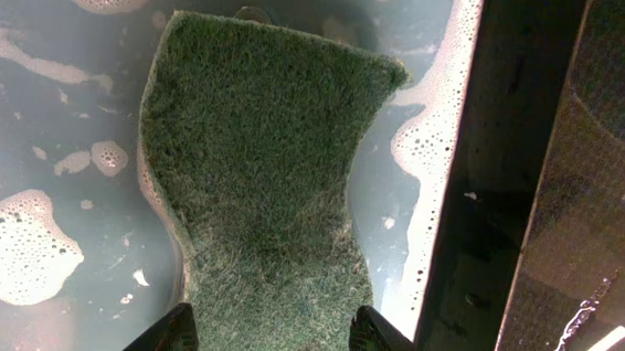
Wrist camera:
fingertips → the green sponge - 0.062 m.
